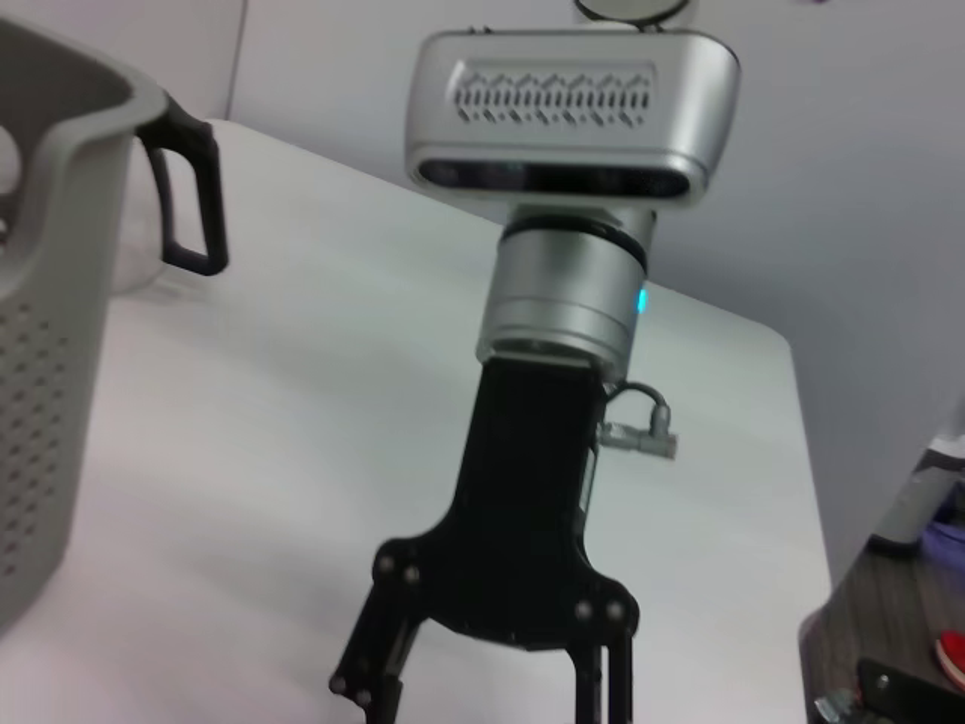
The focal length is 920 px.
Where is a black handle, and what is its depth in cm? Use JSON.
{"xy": [175, 131], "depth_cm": 52.0}
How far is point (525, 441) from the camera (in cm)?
29.0
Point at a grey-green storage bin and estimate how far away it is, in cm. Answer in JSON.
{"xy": [65, 83], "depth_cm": 31.3}
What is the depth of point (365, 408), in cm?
53.0
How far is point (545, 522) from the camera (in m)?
0.281
